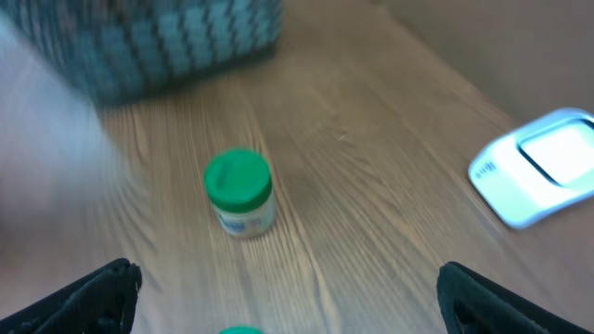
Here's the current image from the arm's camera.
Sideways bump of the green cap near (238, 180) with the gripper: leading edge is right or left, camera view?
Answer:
left
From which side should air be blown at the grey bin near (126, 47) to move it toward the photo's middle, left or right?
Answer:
left
